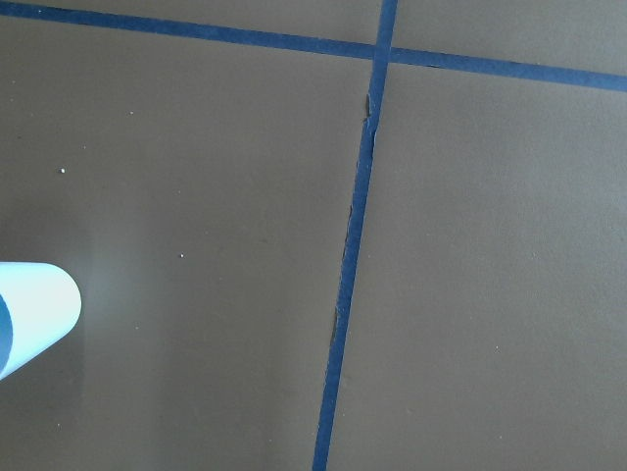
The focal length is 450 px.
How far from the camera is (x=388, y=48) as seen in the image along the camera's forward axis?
30.8 cm

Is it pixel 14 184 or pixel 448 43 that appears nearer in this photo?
pixel 448 43

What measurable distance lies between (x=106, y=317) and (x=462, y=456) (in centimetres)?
27.5

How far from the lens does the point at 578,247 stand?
30.8cm

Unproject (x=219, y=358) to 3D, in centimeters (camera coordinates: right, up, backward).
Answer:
(-6.8, -9.0, -32.7)

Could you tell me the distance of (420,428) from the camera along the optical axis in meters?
0.321

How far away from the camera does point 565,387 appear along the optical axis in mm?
314

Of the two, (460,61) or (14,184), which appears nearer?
(460,61)

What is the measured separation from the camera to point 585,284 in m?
0.309

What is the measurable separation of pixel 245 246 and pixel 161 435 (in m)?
0.153

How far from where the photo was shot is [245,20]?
313 millimetres

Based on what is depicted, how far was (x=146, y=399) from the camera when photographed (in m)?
0.332

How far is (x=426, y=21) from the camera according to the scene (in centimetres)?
30.6

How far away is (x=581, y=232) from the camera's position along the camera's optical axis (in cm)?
30.8

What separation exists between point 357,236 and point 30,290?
20.8cm

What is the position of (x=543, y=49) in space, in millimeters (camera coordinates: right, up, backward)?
(153, 123, -302)

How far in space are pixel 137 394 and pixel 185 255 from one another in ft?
0.359

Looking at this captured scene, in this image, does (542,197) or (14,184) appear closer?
(542,197)

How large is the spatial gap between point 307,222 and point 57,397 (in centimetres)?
22.7

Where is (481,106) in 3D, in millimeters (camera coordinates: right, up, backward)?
(113, 86, -307)

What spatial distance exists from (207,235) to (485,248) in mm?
194
